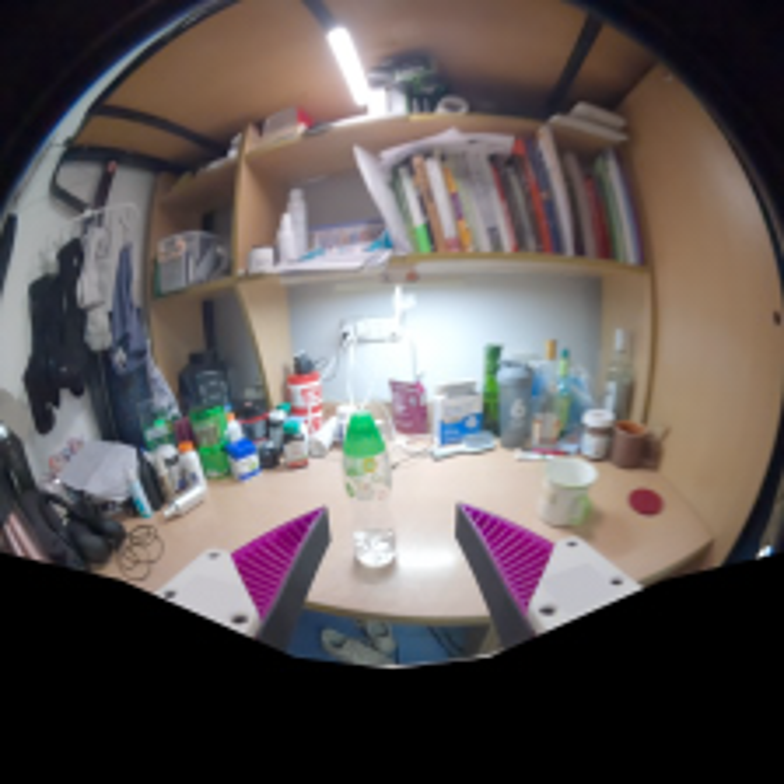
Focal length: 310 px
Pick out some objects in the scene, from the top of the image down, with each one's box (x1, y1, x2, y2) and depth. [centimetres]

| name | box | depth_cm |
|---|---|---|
| book | [536, 126, 574, 256] | 43.6 |
| book | [511, 136, 553, 252] | 47.0 |
| book | [564, 150, 598, 259] | 45.3 |
| book | [466, 150, 504, 252] | 52.9 |
| book | [410, 154, 448, 252] | 53.6 |
| book | [424, 154, 462, 252] | 51.5 |
| book | [486, 154, 518, 252] | 51.0 |
| book | [444, 154, 490, 252] | 52.8 |
| book | [504, 158, 536, 252] | 54.1 |
| book | [396, 164, 434, 252] | 59.3 |
| book | [584, 172, 612, 259] | 48.8 |
| green bottle | [483, 343, 504, 434] | 79.7 |
| gray water bottle | [497, 354, 532, 448] | 68.0 |
| purple snack bag | [388, 382, 427, 434] | 82.0 |
| clear bottle with green cap | [343, 413, 396, 567] | 35.6 |
| brown mug | [609, 420, 648, 469] | 52.0 |
| white mug | [539, 458, 598, 525] | 40.0 |

